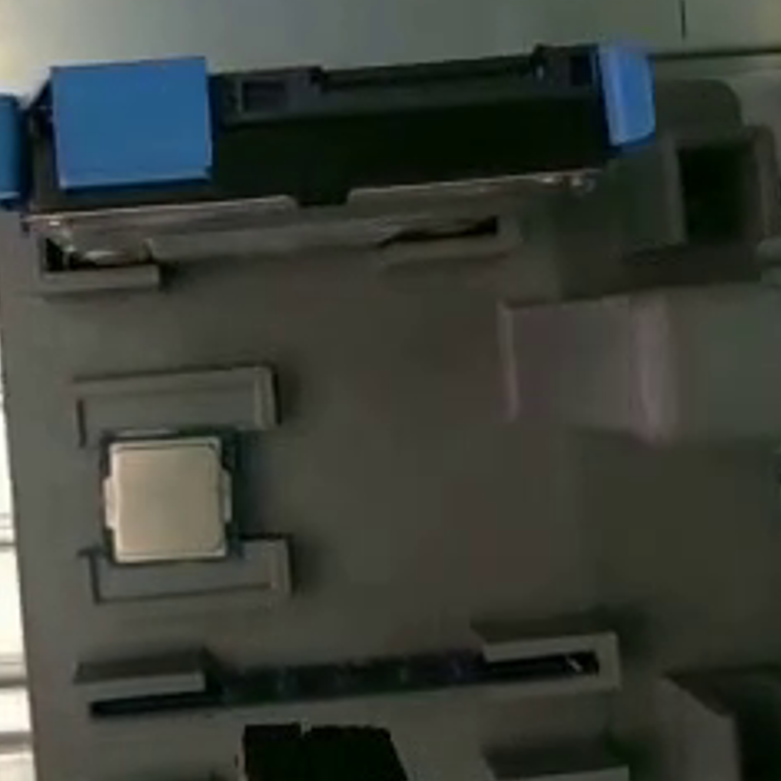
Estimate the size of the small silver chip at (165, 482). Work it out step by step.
Physical size ≈ 3.3 cm
Edge pixels: (165, 438), (165, 560)
Size in the image = 560 - 438 = 122 px
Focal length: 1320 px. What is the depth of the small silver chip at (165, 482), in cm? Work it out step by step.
Depth = focal length · physical size / size in the image = 1320 · 3.3 / 122 = 35.7 cm
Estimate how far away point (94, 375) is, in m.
0.366
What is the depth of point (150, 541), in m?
0.354
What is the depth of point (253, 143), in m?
0.223
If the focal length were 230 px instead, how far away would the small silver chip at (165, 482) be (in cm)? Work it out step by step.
Depth = focal length · physical size / size in the image = 230 · 3.3 / 122 = 6.2 cm
